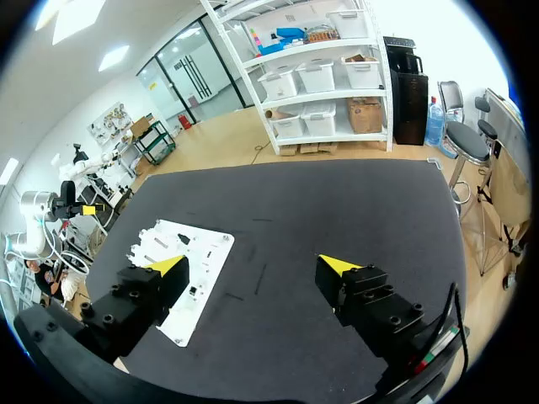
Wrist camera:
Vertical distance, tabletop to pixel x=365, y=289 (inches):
7.2
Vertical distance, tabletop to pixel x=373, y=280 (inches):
7.2
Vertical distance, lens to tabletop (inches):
10.9
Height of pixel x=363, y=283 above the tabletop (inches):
7.3
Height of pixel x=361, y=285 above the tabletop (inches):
7.3
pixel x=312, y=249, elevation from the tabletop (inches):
0.0
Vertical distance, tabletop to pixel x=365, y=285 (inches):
7.3
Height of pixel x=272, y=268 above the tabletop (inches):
0.0
